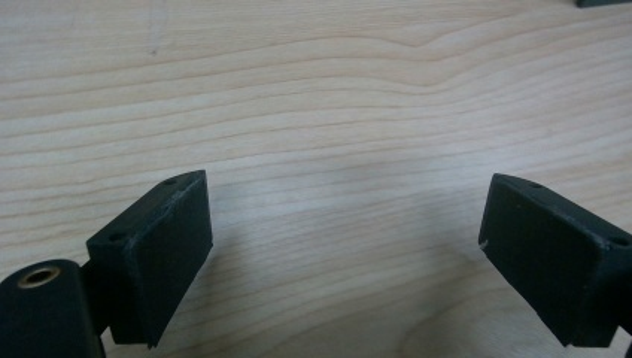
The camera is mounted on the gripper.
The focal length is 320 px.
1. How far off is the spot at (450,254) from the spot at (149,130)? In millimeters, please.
120 mm.
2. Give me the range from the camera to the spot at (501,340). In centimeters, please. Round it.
9 cm.
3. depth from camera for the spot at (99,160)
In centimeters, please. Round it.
12 cm.
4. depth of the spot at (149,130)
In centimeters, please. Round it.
13 cm.
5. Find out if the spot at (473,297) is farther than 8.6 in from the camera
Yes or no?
No.
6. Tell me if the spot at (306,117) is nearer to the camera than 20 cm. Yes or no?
Yes.
